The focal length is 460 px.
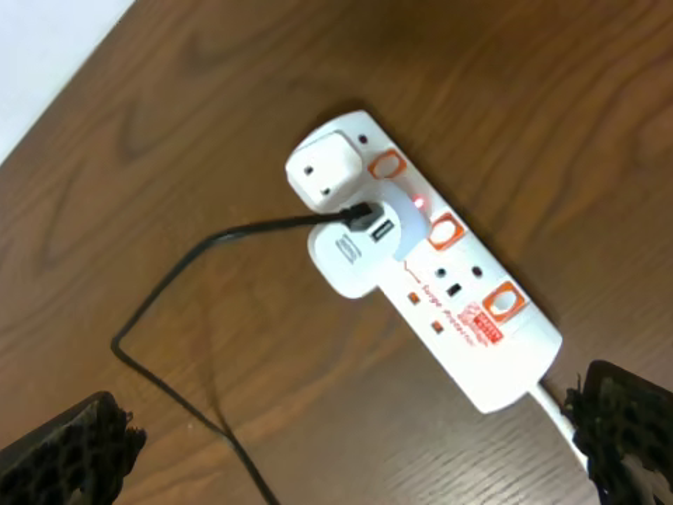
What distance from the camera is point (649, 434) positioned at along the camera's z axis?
0.232 ft

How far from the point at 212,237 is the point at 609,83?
0.943 feet

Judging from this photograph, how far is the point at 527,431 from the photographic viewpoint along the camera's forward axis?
0.934 feet

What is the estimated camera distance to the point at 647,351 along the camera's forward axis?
26.4cm

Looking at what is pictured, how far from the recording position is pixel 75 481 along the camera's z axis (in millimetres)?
76

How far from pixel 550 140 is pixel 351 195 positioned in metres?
0.129

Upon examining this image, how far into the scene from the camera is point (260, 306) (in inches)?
13.50

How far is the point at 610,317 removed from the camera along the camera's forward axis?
0.271m

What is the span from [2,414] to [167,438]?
19.1cm

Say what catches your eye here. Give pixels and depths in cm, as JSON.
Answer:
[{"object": "small red glow", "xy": [419, 204], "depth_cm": 28.1}, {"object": "white adapter", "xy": [342, 256], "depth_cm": 26.5}]

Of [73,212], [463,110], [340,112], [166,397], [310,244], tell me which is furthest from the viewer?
[73,212]

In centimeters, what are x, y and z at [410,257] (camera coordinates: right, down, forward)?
(4.6, 0.3, 28.4)

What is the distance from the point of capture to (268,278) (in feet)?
1.118

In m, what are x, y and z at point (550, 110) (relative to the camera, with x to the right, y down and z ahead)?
(0.133, -0.089, 0.282)

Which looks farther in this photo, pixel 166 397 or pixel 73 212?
pixel 73 212

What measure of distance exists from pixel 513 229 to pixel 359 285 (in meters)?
0.107

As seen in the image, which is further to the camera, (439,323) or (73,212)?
(73,212)

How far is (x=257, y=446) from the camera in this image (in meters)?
0.345
